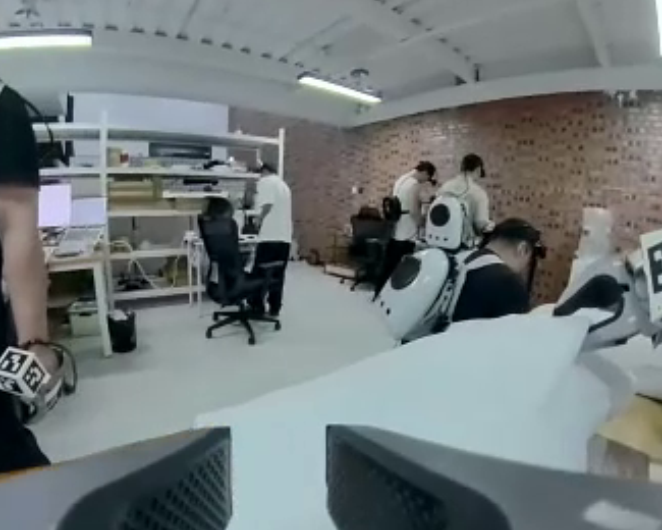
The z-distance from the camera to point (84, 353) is 1.832 m.
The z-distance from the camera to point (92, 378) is 1.597 m.
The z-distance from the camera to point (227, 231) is 2.207 m.
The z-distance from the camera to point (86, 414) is 1.281 m.
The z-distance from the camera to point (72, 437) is 1.106 m.
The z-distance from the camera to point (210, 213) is 2.247 m.
